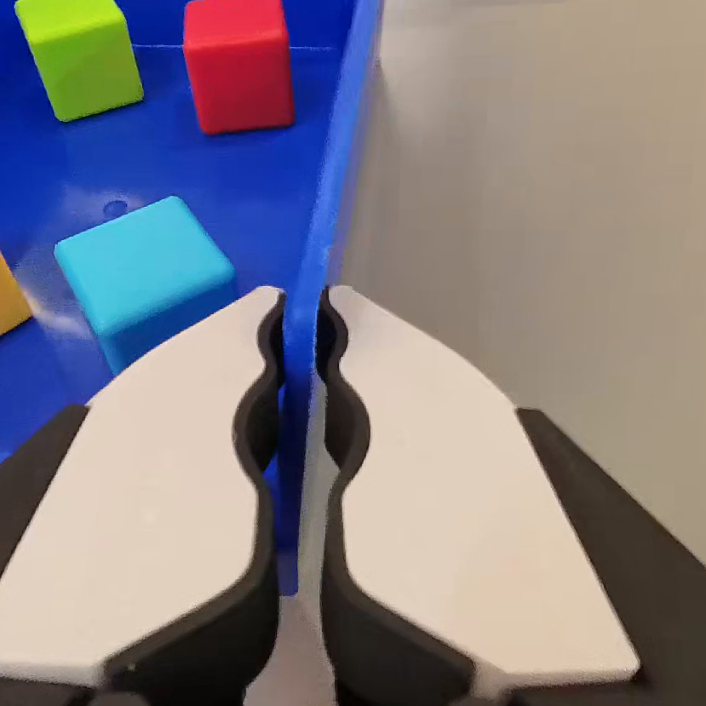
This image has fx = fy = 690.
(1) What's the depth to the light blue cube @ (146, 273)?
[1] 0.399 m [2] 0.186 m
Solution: [2]
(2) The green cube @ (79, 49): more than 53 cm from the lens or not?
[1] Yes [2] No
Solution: [2]
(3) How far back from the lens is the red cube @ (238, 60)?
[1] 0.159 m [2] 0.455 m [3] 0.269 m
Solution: [3]
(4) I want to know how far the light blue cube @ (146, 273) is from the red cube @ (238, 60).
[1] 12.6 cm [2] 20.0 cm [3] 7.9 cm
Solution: [1]
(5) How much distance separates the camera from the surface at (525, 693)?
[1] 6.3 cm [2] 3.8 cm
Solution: [1]
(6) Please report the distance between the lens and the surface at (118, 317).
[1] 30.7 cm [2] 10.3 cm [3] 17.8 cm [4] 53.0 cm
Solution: [3]
